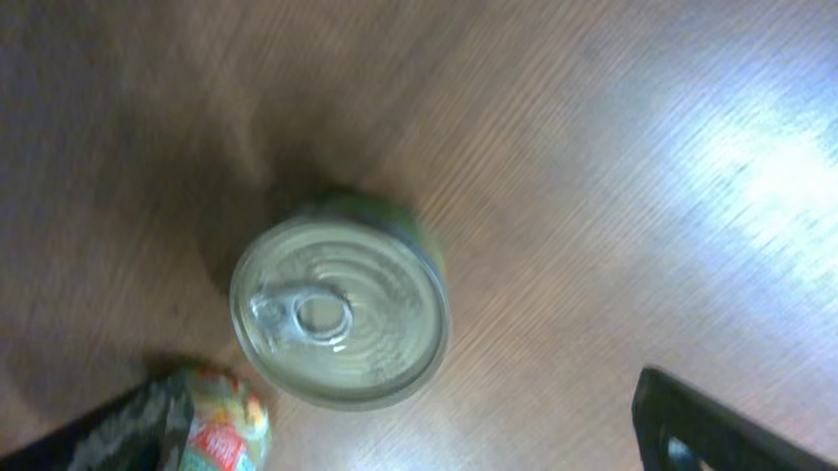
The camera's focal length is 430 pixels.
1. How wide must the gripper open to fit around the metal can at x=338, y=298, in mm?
74 millimetres
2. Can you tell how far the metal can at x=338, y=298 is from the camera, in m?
0.143 metres
